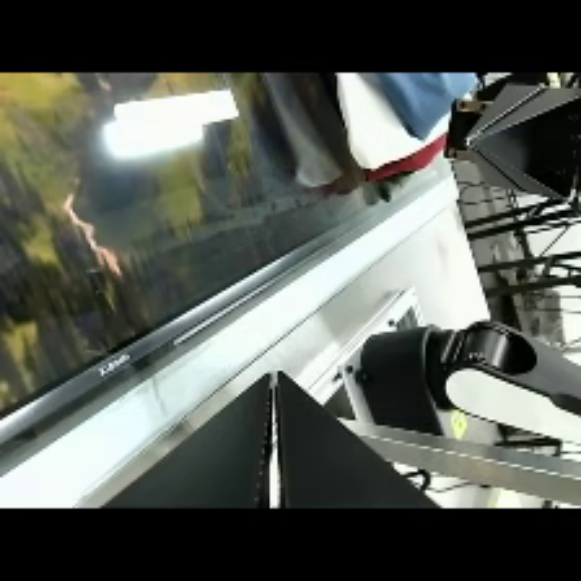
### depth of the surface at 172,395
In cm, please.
47.1 centimetres.

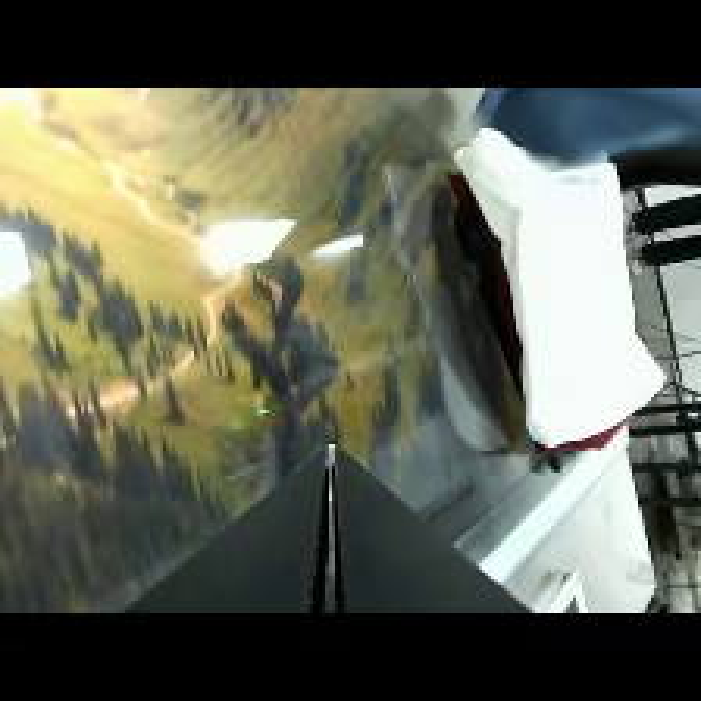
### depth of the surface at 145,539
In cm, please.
44.7 centimetres.

